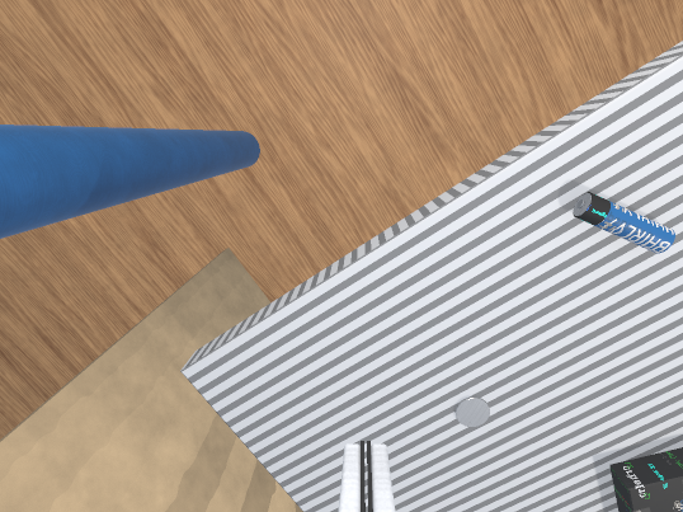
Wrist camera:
* **depth at the battery at column 623, row 222:** 8.5 inches
* **camera range to the coin at column 472, row 412:** 10.4 inches
* **farther of the spot at column 596, row 466 and the spot at column 174, row 487:** the spot at column 174, row 487
* **point-to-point distance the coin at column 472, row 412–the battery at column 623, row 222:** 5.5 inches
* **closer one (the spot at column 610, row 444, the spot at column 192, row 0):** the spot at column 610, row 444
